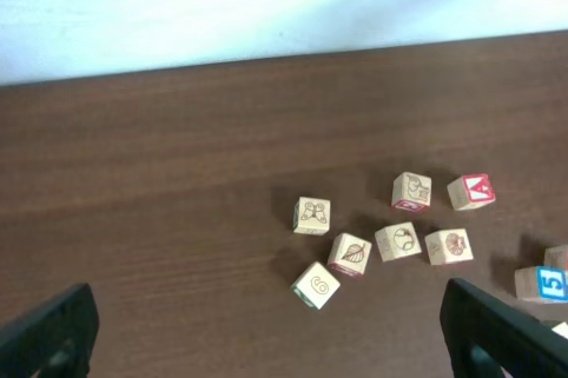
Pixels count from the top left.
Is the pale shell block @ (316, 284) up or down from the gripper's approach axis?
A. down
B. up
A.

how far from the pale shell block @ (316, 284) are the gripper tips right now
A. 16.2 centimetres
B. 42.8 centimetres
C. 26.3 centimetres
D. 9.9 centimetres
C.

